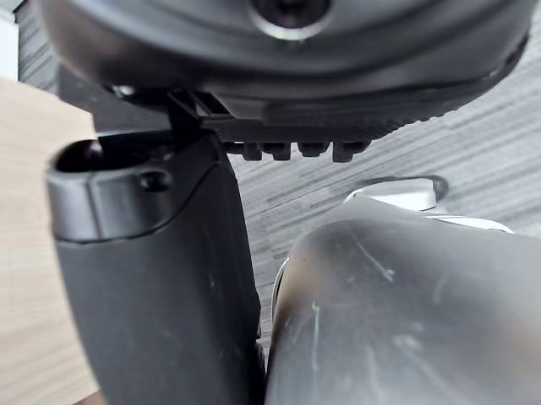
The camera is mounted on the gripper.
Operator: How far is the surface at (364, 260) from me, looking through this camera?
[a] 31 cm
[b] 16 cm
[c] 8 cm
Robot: [c] 8 cm
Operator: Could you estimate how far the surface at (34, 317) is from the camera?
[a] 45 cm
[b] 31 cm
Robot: [b] 31 cm
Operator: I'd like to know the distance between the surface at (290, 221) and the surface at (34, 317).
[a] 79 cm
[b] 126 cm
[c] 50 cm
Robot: [c] 50 cm
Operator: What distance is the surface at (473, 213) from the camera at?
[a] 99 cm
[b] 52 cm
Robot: [b] 52 cm
